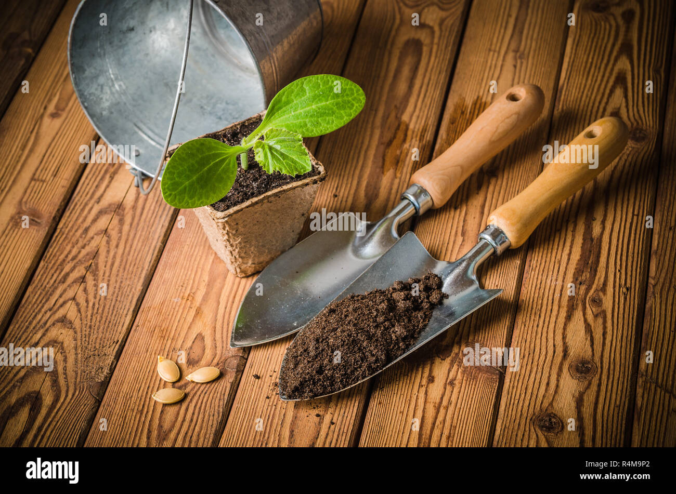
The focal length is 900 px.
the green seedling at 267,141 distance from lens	534 mm
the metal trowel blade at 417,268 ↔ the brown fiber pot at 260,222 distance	103 mm
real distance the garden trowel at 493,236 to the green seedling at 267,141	157 mm
